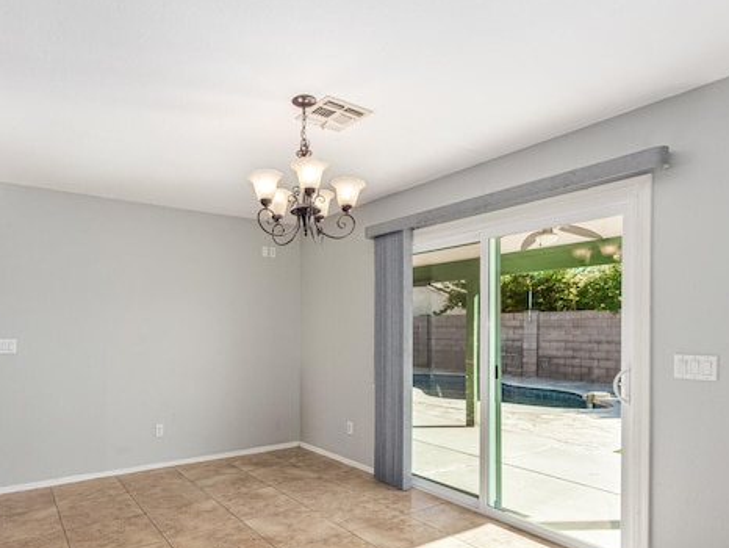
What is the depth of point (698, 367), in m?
2.430
